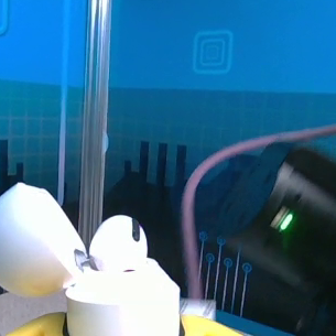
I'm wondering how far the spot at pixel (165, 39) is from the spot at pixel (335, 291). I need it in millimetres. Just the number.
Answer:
685
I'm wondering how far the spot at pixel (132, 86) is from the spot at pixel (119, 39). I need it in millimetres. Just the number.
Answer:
104
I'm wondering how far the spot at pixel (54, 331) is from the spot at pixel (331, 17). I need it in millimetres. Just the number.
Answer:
729
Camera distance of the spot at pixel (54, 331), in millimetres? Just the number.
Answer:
76
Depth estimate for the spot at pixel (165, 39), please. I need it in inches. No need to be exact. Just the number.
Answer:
33
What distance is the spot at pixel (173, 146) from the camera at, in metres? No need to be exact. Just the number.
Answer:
0.86
